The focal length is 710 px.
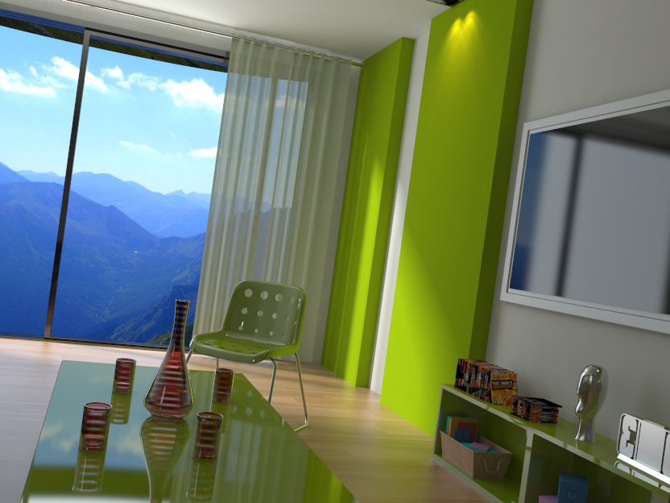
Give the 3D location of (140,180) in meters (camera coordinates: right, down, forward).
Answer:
(-3.17, -1.15, 11.63)

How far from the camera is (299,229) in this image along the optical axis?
5.93 meters

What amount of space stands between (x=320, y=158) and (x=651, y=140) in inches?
135

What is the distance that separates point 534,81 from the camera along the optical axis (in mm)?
3742

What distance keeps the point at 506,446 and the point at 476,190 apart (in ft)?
4.53

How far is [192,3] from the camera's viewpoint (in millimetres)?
5228

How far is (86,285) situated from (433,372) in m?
8.58

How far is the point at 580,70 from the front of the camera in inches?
133

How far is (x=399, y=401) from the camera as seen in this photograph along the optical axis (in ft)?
15.0

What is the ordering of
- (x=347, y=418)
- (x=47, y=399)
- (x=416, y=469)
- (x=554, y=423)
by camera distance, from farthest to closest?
1. (x=347, y=418)
2. (x=47, y=399)
3. (x=416, y=469)
4. (x=554, y=423)

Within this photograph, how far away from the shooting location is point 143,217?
11.7 meters

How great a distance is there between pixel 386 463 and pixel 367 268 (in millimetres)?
2175

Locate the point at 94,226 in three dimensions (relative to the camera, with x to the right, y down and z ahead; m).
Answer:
(-3.85, -0.41, 11.45)

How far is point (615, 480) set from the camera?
9.08ft

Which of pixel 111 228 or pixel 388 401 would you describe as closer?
pixel 388 401

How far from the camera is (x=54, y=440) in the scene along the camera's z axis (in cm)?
200

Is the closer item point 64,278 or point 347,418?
point 347,418

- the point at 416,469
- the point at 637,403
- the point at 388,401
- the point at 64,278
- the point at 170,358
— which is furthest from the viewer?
the point at 64,278

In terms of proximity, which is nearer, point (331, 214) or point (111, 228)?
point (331, 214)

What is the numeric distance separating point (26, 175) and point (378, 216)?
769 cm

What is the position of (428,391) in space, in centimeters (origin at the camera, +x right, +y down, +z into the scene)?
(55, 82, 420)

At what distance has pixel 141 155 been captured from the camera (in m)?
11.6

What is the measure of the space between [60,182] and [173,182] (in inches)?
68.3
